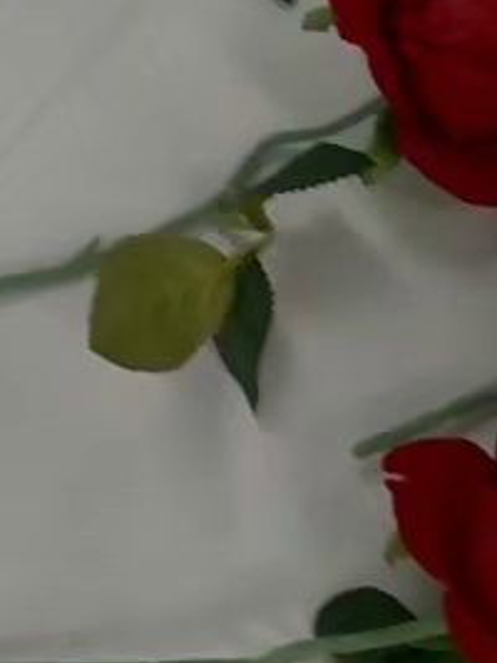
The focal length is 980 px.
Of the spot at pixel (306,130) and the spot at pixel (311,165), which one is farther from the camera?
the spot at pixel (306,130)

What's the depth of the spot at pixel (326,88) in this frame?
33.4 cm

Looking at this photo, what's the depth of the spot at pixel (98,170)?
36.0 cm

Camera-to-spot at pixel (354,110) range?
33.0 cm

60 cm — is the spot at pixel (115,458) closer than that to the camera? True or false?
true

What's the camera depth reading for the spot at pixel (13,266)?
37.0 cm

